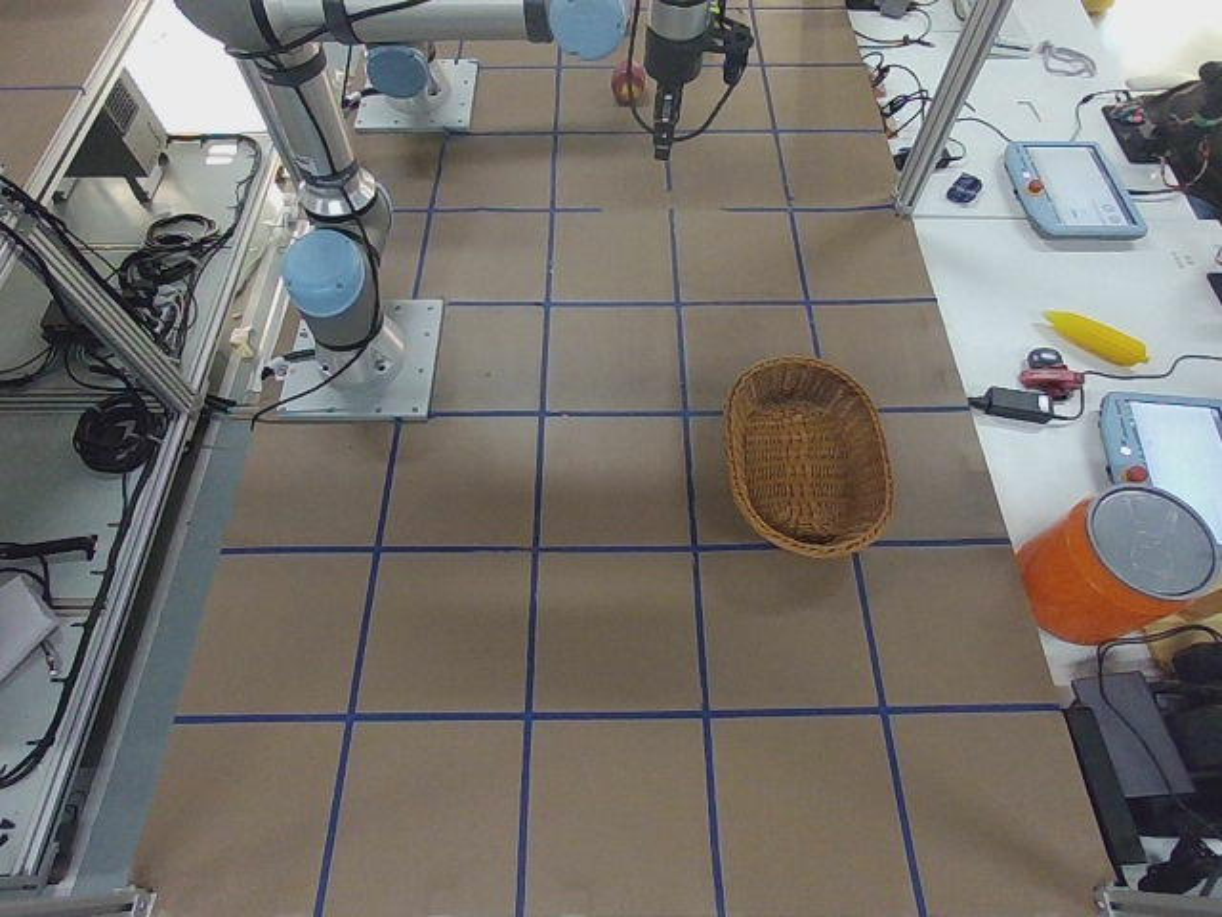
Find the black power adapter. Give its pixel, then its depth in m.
(999, 398), 1.261 m
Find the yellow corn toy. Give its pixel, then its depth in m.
(1089, 337), 1.308 m
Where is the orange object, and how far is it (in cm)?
(1119, 562), 91.1 cm
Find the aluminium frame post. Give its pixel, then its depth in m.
(978, 44), 1.100 m
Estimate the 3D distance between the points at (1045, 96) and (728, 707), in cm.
170.2
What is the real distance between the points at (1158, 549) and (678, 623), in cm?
63.5
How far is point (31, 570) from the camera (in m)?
1.735
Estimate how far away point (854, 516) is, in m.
1.057
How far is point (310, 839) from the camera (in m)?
0.877
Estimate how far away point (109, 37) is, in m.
1.691
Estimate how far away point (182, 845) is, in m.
0.871
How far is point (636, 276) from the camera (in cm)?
134.0
